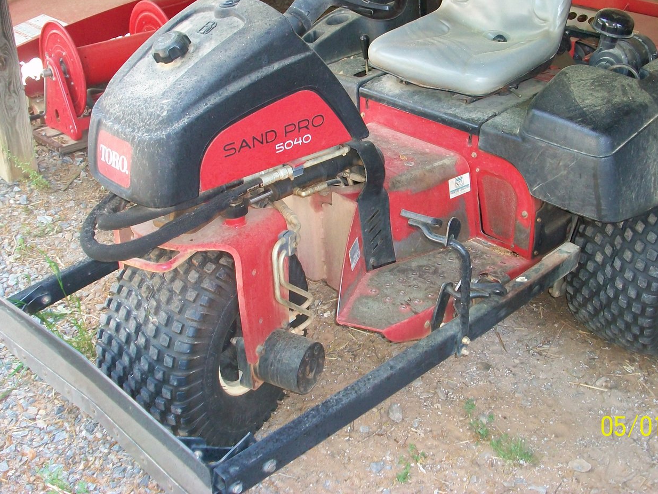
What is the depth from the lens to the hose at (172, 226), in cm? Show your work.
Edges: (82, 248), (253, 183)
True span across the view ~ 38.3 cm
Span in pixels = sqrt((253 - 82)**2 + (248 - 183)**2) = 183 px
Focal length ~ 790 px
Distance = focal length * true span / span in pixels = 790 * 38.3 / 183 = 165.3 cm
